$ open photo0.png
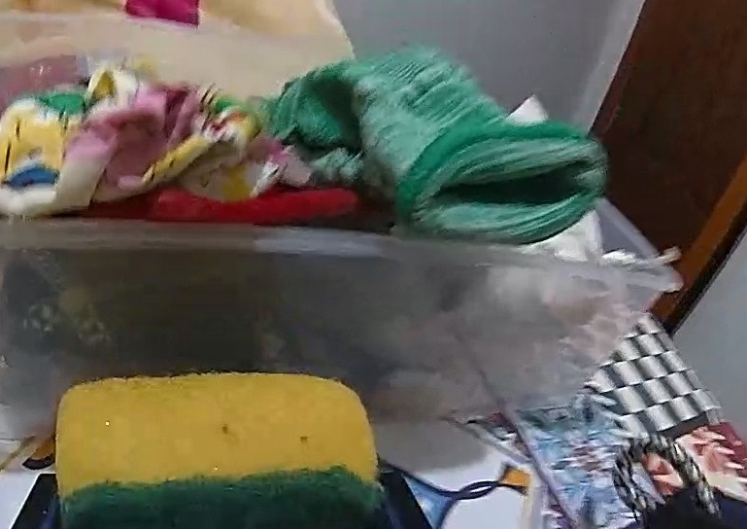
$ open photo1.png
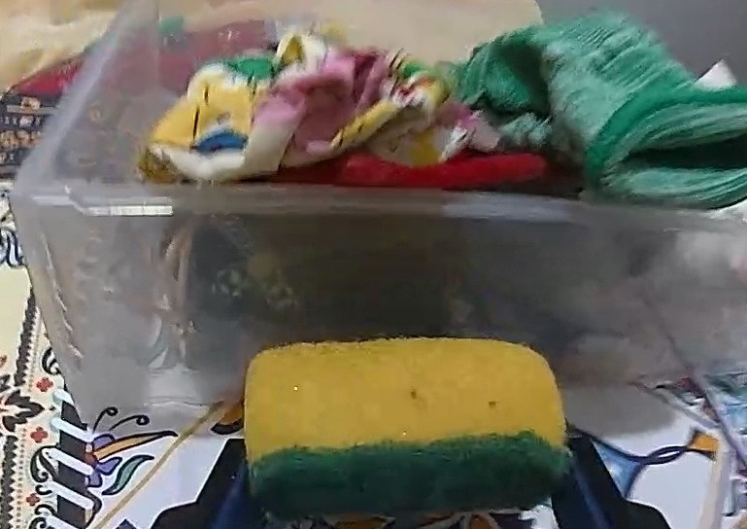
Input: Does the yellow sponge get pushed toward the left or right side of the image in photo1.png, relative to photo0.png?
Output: Right
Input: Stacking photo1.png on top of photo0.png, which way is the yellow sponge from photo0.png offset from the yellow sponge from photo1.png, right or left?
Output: Left
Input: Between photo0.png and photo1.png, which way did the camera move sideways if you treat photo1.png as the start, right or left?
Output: Right
